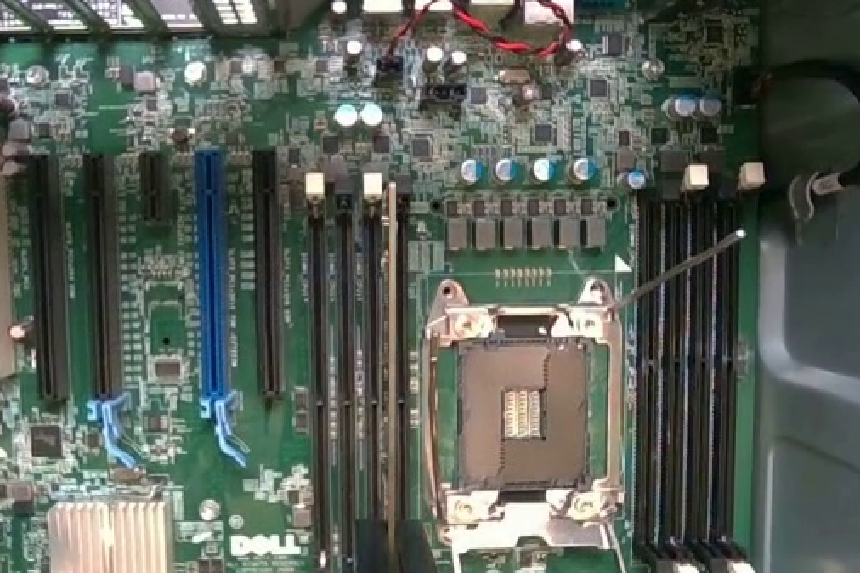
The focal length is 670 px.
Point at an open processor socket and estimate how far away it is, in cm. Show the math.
Position in the image: (524, 408)
Edges: (522, 305), (522, 538)
Span in the image = 538 - 305 = 233 px
Actual span ~ 8.8 cm
Distance = focal length * actual span / span in the image = 670 * 8.8 / 233 = 25.3 cm
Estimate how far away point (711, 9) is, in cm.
25.2
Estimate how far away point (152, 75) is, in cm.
24.9
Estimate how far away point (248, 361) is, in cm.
25.8
